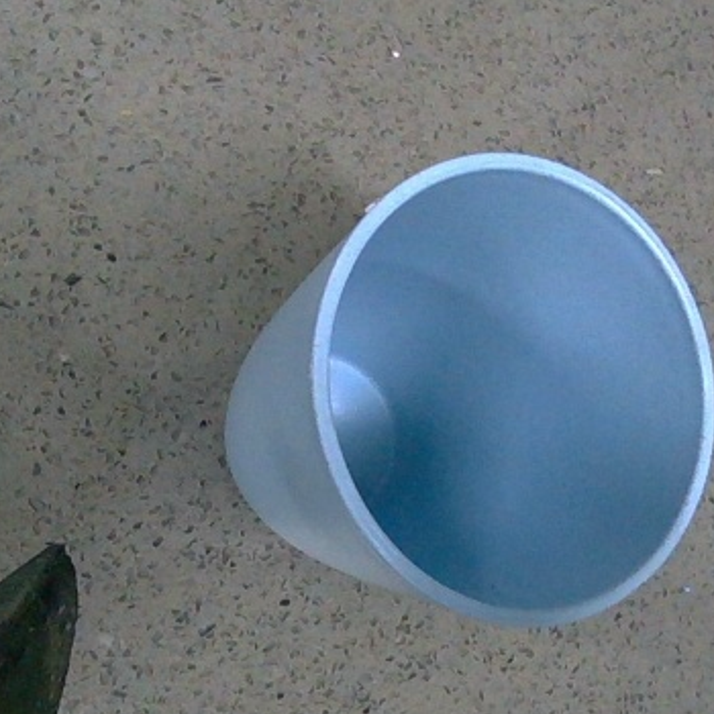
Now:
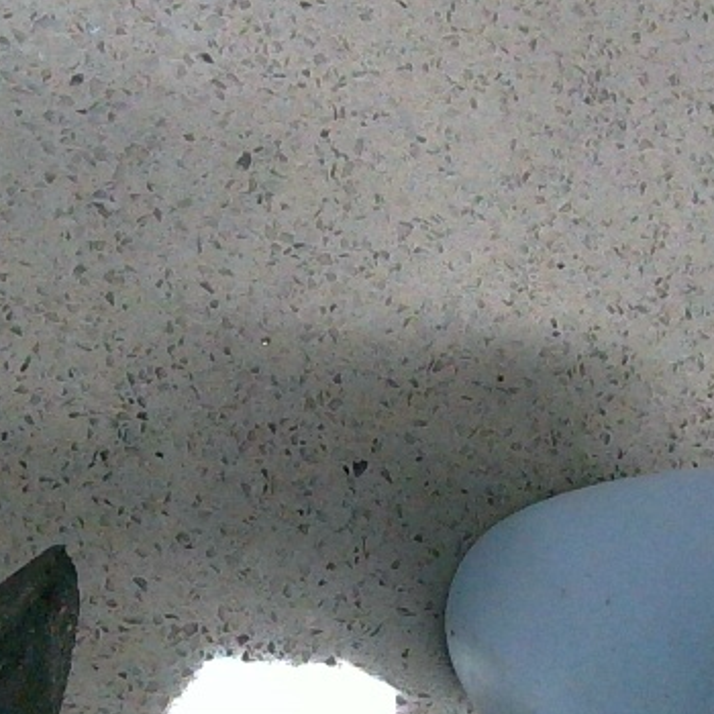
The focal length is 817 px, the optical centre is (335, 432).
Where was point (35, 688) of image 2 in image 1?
on the gripper
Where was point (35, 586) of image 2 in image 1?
on the gripper
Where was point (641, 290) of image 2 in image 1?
out of view
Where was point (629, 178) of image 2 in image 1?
out of view
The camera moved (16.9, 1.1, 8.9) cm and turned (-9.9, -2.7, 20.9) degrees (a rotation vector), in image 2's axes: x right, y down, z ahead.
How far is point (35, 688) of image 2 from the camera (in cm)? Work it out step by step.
In image 1: it moves with the camera, so can't triangulate
Depth by eye ≈ 9.0 cm
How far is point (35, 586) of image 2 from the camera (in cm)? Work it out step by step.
In image 1: it moves with the camera, so can't triangulate
Depth by eye ≈ 9.1 cm
